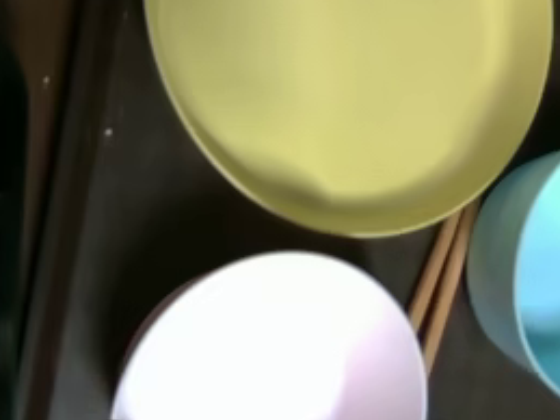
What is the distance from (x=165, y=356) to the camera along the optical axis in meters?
0.262

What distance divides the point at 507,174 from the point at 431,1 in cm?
8.9

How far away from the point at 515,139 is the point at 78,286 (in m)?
0.194

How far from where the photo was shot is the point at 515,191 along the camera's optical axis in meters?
0.306

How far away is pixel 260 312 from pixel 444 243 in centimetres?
9.3

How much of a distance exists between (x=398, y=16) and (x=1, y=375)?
0.214 meters

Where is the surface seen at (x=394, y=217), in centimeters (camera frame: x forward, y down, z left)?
(29.6, 0.3, -4.8)

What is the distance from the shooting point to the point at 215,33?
0.270 meters

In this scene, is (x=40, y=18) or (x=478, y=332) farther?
(x=478, y=332)

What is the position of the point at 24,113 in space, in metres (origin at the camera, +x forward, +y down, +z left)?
(0.244, -0.034, 0.089)

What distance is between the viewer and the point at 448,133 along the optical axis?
1.036 feet

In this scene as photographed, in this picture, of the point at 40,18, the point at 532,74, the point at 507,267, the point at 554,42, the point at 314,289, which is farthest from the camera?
the point at 554,42

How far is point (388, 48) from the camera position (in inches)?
11.89

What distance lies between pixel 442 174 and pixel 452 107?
32mm

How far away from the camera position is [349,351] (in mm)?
289

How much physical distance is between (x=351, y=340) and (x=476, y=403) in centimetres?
9.2

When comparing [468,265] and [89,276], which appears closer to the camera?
[89,276]

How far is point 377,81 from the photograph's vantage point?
301 mm

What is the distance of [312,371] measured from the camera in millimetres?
296

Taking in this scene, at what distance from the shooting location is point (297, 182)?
0.941ft

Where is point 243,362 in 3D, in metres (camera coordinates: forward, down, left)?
(0.281, 0.061, 0.015)

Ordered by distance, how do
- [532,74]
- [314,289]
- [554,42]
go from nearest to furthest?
[314,289] → [532,74] → [554,42]

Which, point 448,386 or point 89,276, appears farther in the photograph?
point 448,386
